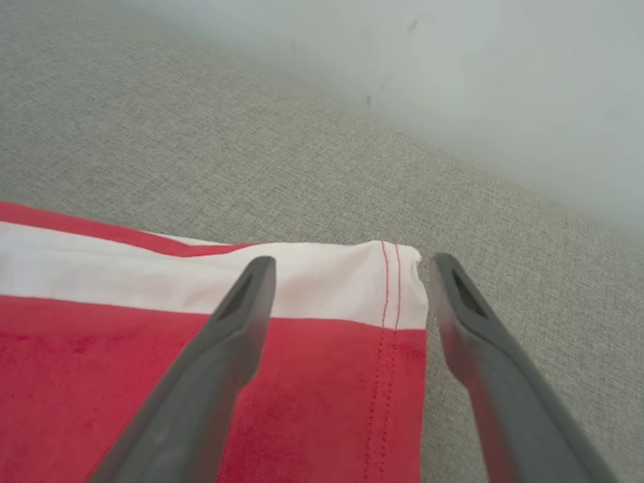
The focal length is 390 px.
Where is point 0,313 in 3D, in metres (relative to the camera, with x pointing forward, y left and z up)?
(0.147, 0.114, -0.026)

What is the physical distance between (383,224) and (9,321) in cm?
15.1

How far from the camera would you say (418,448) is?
125 millimetres

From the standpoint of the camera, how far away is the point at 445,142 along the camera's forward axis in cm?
37.1

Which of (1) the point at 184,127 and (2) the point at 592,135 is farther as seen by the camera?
(2) the point at 592,135

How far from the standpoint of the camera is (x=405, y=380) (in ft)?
0.437

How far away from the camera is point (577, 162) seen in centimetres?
31.3

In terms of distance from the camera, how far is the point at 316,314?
0.146 metres

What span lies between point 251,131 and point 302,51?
210mm

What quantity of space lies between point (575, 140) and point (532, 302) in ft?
0.692

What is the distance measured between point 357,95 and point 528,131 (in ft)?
0.549

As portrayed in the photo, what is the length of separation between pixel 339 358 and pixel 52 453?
0.303ft

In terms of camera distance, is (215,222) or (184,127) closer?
(215,222)

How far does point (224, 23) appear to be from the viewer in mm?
419

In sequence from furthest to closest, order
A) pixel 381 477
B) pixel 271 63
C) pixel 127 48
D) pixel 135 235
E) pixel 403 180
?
pixel 271 63 > pixel 127 48 > pixel 403 180 > pixel 135 235 > pixel 381 477

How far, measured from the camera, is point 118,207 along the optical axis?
18.1cm

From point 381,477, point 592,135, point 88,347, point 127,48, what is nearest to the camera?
point 381,477

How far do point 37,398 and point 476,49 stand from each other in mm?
341

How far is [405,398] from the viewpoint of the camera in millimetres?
130

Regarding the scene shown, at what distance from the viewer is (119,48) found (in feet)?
0.860

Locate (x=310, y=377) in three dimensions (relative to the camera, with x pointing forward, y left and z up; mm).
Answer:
(131, 4, -46)

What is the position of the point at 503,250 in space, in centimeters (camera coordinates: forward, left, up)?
(18.4, -9.0, -0.4)
